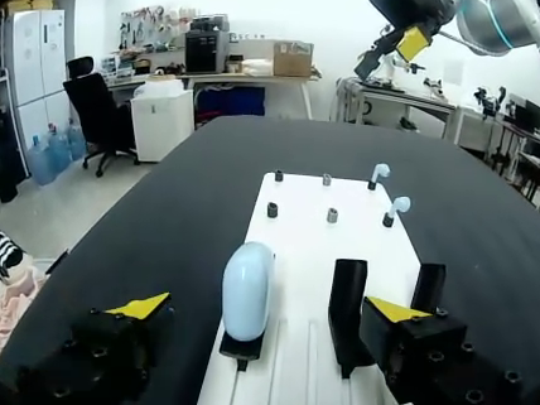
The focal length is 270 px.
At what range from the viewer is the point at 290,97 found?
2867 mm

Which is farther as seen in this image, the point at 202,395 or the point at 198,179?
the point at 198,179

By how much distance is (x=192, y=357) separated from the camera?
0.468 ft

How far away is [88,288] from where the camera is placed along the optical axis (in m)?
0.179

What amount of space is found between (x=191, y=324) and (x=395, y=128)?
323.0 centimetres

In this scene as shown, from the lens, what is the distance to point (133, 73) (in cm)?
264.6

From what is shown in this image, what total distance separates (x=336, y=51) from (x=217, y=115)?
4.857 ft

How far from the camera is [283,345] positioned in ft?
0.481

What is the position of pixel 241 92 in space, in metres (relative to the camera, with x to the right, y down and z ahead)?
(-0.296, -1.141, 2.597)

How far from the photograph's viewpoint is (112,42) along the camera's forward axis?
2.668m

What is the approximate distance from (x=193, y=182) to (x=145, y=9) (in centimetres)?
351.5

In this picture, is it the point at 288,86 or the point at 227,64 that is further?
the point at 288,86

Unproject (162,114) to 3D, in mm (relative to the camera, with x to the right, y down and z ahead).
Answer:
(-885, -723, 1976)

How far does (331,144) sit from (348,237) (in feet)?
1.004

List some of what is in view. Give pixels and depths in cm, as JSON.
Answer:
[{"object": "case", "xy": [249, 289], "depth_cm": 12.2}]

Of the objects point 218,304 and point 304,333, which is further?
point 218,304

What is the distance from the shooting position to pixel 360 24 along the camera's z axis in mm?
2316

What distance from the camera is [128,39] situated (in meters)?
2.652
